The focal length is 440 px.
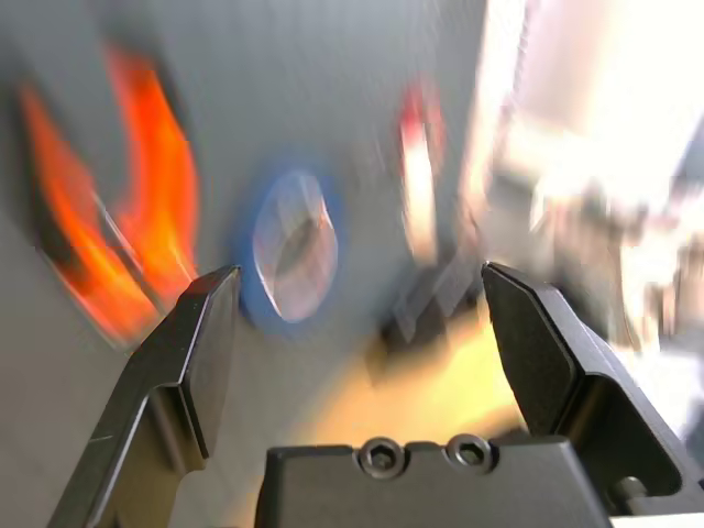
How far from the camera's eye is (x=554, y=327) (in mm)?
94

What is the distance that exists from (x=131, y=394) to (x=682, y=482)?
0.289ft

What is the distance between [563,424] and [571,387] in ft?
0.03

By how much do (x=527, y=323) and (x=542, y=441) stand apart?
4.5 cm

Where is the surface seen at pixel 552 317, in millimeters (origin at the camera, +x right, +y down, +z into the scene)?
(45, 11, 96)

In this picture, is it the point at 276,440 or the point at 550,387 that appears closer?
the point at 550,387

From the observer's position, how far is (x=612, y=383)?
0.260 ft

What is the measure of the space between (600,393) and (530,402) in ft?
0.07

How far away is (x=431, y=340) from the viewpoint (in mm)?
507

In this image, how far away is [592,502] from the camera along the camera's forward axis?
56mm

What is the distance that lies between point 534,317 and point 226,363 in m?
0.07

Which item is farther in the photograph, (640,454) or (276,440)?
(276,440)

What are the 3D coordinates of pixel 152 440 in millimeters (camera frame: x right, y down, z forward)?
(-34, 30, 73)

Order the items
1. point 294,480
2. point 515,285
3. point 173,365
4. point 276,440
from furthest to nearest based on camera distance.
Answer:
point 276,440 > point 515,285 > point 173,365 > point 294,480

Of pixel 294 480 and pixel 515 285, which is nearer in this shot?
pixel 294 480

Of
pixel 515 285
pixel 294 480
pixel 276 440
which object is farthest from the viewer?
pixel 276 440

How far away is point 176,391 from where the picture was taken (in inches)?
3.02

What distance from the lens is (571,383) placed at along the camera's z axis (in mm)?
85

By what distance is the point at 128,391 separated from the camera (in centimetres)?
7.4

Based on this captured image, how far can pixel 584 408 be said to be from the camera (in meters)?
0.09

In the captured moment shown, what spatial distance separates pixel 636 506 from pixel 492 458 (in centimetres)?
2.2

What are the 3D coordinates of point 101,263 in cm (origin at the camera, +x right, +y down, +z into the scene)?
(-11.3, -0.1, 19.3)

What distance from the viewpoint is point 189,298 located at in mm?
100
